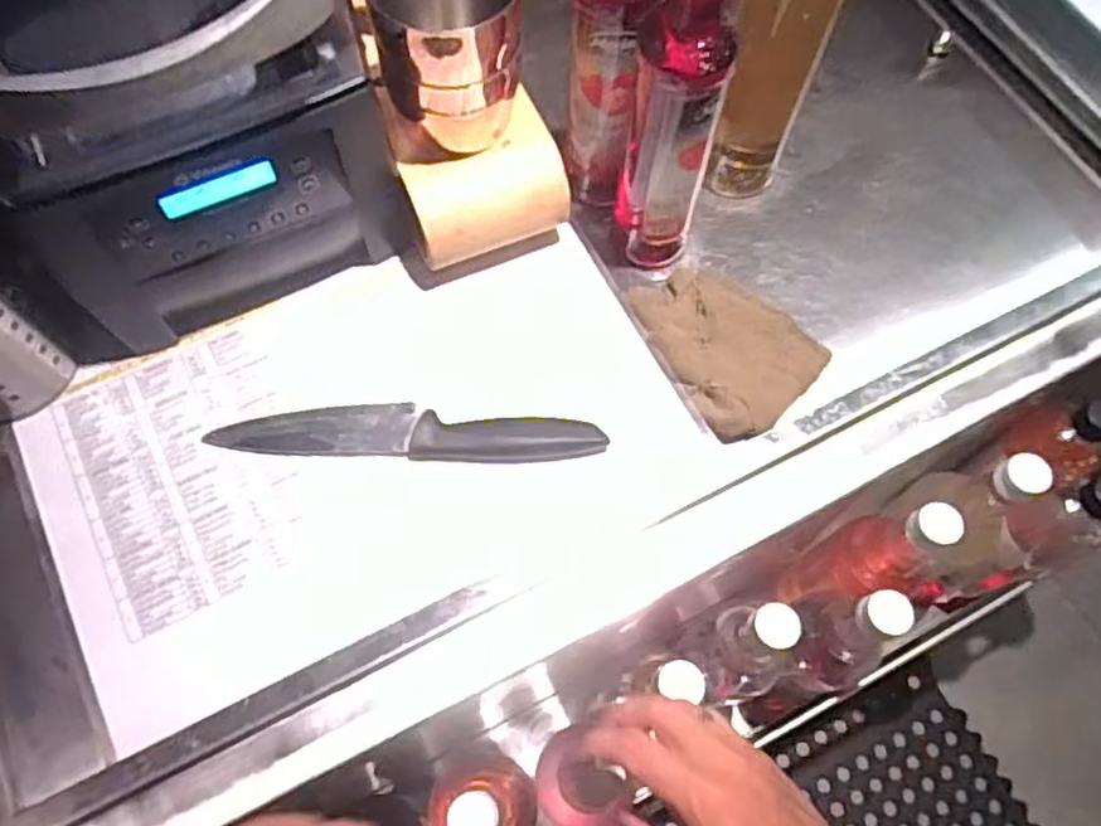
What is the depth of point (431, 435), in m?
0.520
